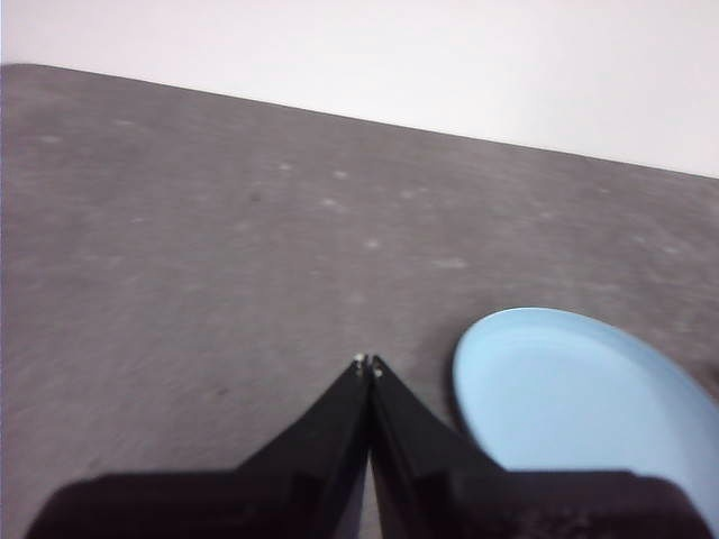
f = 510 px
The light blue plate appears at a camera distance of 0.377 m.
